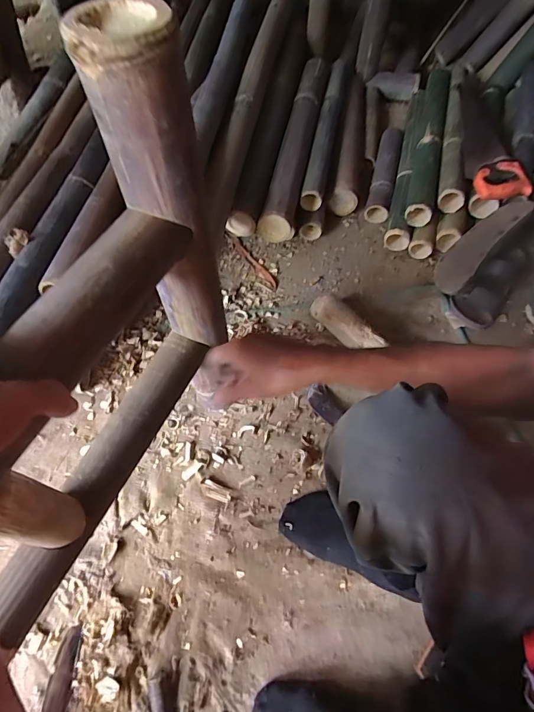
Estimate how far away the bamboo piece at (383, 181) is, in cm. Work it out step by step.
Edge pixels: (395, 127), (373, 224)
Physical size ≈ 27.4 cm
Size in the image = √((395 - 373)² + (224 - 127)²) = 99 px
Focal length ≈ 410 px
Distance = focal length · physical size / size in the image = 410 · 27.4 / 99 = 113.5 cm
